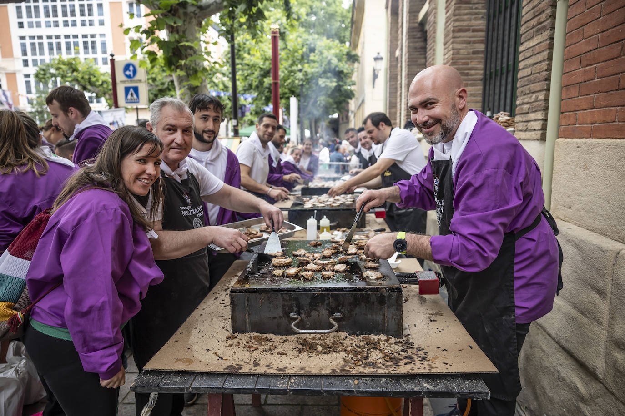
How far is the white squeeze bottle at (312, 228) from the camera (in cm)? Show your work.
Edge pixels: (311, 217), (311, 240)
Actual span ~ 21.7 cm
Span in pixels = 240 - 217 = 23 px
Focal length ~ 400 px
Depth = focal length * actual span / span in pixels = 400 * 21.7 / 23 = 377.4 cm
